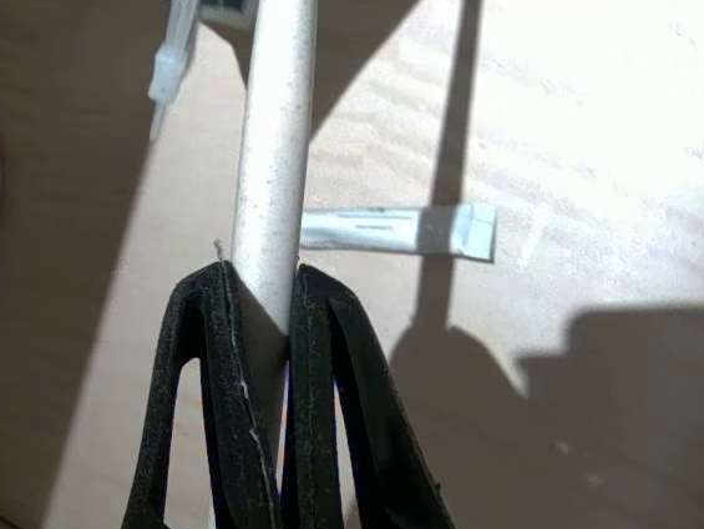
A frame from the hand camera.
Query: Would you say the spot at pixel (31, 26) or the spot at pixel (683, 194) is farther from the camera? Reply in plain English.
Result: Given the spot at pixel (31, 26) and the spot at pixel (683, 194), the farther one from the lens is the spot at pixel (31, 26).
Query: I want to know how far the spot at pixel (533, 160) is from the camera. Reply in plain English.
Result: The camera sees the spot at pixel (533, 160) at a depth of 25.6 centimetres.
Query: So how far away from us is the spot at pixel (695, 332) in this picture? Reply in plain English.
Result: The z-distance from the camera to the spot at pixel (695, 332) is 24.3 centimetres.
Query: Which is farther away in this picture, the spot at pixel (521, 275) or the spot at pixel (106, 140)? Reply in plain English.
Result: Given the spot at pixel (521, 275) and the spot at pixel (106, 140), the farther one from the lens is the spot at pixel (106, 140).
Query: So how far is the spot at pixel (521, 275) from the spot at pixel (683, 194)? Reply in plain English.
Result: A string stretched from the spot at pixel (521, 275) to the spot at pixel (683, 194) would measure 4.7 centimetres.
Query: In this photo, does the spot at pixel (424, 64) lie less than 66 centimetres from the point the shot was taken from?
Result: Yes.
